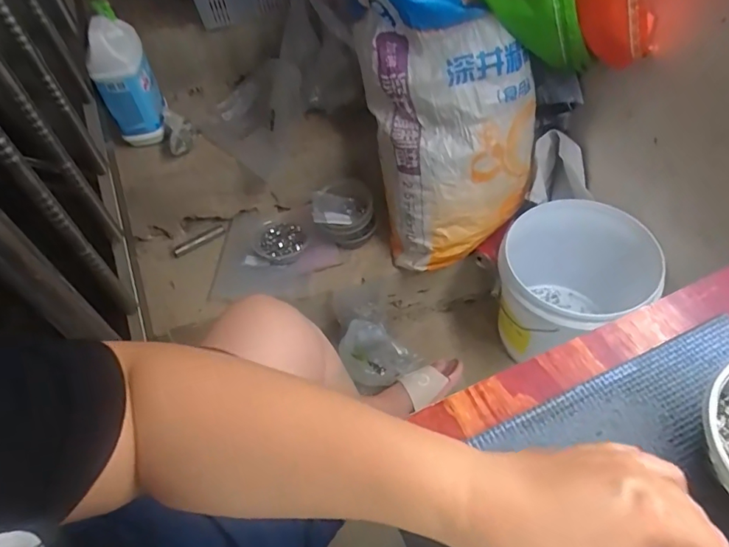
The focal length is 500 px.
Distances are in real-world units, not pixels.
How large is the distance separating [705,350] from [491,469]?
214mm

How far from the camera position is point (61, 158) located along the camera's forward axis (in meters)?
0.816

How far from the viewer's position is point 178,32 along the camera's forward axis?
1.323 metres

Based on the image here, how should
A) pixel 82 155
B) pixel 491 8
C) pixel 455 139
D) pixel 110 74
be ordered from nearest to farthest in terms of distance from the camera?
pixel 491 8 < pixel 455 139 < pixel 82 155 < pixel 110 74

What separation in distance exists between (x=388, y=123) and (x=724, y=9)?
50.7cm

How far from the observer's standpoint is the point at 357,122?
3.742 ft

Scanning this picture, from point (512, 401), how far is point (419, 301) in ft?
2.666

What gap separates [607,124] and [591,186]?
14.4cm

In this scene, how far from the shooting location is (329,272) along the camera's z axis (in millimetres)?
1072

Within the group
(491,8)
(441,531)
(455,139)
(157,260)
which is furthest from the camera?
(157,260)

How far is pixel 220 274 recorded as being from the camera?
1.121m

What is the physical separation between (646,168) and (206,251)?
929 mm

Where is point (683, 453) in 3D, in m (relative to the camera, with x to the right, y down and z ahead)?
(0.201, 0.113, 0.314)

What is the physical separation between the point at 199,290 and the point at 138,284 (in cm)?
13.0

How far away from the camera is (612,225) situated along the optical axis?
101.5 centimetres

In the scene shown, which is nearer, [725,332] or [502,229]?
[725,332]

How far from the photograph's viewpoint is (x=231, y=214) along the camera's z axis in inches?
47.25

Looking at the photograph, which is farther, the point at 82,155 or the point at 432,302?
the point at 432,302

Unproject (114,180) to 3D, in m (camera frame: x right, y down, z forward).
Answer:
(-0.509, -0.190, 1.019)

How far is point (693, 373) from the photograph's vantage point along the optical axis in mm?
343

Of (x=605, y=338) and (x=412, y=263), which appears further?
(x=412, y=263)

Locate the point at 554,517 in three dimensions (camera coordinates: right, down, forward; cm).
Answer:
(8.4, 10.8, 22.0)

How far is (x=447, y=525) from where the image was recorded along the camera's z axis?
0.234 meters
